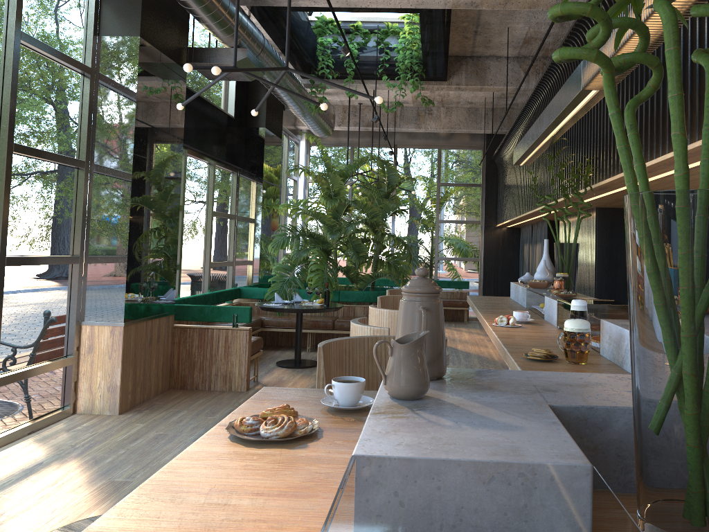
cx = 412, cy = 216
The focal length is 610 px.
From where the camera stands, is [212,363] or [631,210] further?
[212,363]

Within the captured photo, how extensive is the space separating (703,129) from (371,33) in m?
9.03

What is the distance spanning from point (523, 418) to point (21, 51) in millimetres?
4920

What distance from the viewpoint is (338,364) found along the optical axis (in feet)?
7.75

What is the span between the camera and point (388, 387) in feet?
3.65

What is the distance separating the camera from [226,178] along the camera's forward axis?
29.6ft

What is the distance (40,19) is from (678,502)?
540 cm

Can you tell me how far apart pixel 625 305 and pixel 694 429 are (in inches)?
94.0

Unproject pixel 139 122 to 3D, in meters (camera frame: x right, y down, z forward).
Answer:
(-2.42, -0.83, 5.44)

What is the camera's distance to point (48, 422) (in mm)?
4873

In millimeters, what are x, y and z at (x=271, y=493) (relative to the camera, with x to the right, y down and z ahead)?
(-242, 472, 1049)

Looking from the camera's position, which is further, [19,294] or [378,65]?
[378,65]

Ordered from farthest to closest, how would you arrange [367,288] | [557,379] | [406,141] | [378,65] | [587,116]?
[406,141] > [367,288] > [378,65] > [587,116] > [557,379]

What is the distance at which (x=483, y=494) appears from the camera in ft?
2.25

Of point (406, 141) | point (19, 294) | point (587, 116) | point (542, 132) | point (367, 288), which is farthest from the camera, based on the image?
point (406, 141)

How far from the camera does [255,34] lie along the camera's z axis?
21.2 feet

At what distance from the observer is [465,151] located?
1353cm

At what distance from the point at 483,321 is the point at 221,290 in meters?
5.49

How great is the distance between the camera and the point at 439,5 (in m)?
6.27

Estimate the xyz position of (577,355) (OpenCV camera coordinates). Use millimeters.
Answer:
(629, 530, 2357)

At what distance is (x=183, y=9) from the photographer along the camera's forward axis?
630 cm

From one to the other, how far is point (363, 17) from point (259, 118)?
2.25 metres

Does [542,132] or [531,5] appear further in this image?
[531,5]
